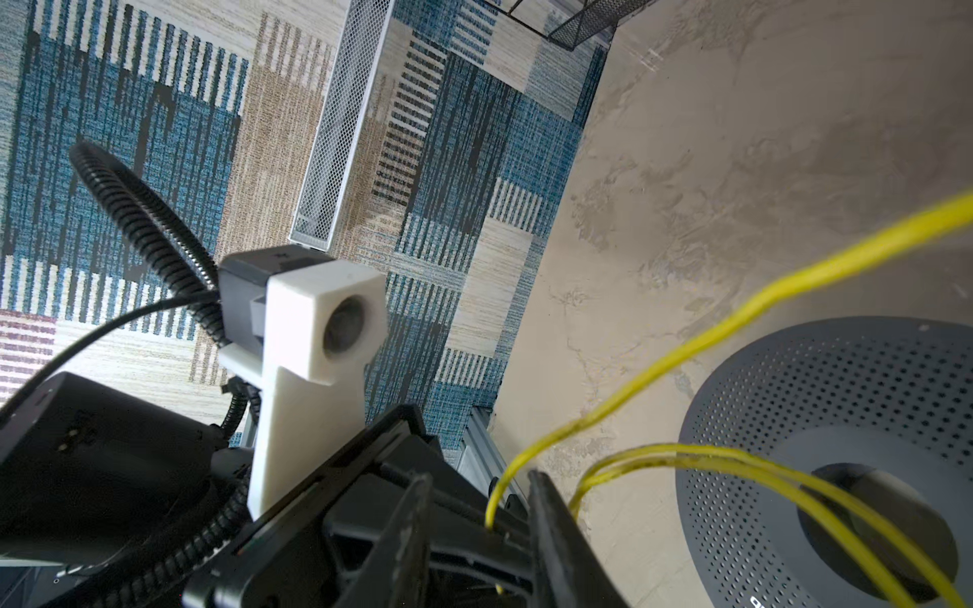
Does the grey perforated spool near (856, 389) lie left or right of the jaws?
Right.

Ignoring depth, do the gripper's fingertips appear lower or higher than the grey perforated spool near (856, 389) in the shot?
Lower.

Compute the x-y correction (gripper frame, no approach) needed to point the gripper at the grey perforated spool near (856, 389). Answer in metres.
Right 0.201 metres; down 0.033 metres.

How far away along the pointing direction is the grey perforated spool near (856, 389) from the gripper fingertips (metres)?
0.078 metres.

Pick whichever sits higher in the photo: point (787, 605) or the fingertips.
The fingertips.

